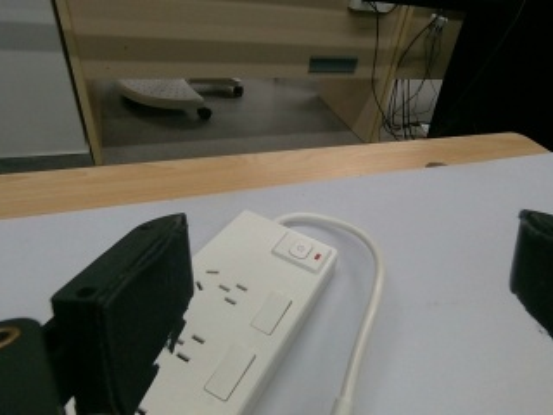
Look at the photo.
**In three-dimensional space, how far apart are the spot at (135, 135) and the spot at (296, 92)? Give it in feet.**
About 3.3 feet

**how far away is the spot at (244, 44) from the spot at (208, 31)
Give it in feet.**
About 0.4 feet

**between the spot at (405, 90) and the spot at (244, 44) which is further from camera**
The spot at (405, 90)

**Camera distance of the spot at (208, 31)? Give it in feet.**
About 4.3 feet

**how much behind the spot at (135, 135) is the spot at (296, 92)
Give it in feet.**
About 2.0 feet

